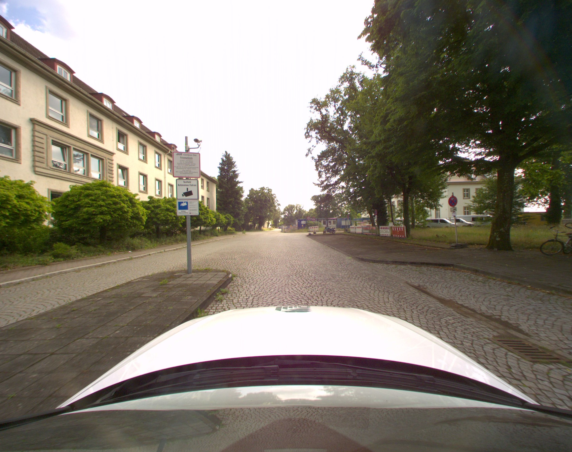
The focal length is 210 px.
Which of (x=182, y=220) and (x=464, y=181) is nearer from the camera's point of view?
(x=182, y=220)

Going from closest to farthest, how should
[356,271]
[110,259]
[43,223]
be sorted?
[356,271] → [43,223] → [110,259]

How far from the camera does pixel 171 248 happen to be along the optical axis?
17873mm

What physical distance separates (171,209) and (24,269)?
11.1 metres

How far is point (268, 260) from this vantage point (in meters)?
9.53

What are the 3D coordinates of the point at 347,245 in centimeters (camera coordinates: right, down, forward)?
(431, 156, 1598)

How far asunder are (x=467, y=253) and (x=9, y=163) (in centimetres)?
2467

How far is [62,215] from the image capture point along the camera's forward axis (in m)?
12.2

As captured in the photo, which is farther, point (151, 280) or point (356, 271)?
point (356, 271)

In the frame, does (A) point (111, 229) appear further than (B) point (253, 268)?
Yes

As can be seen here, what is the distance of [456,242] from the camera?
43.5ft

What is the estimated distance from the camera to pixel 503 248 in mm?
9565

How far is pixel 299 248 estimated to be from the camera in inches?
590

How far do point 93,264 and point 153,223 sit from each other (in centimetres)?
857

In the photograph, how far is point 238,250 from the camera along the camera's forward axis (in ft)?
45.3

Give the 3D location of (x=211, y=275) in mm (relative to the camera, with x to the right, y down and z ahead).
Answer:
(-2133, 1371, 5856)

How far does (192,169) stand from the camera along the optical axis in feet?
20.6

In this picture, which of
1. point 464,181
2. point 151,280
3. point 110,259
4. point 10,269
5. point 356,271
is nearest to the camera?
point 151,280

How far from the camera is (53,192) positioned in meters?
14.9

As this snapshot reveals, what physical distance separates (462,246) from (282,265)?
9.90 metres

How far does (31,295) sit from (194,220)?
19.4 meters

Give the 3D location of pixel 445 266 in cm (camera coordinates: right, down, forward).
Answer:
(558, 147, 766)

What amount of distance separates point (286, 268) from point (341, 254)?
5.16m
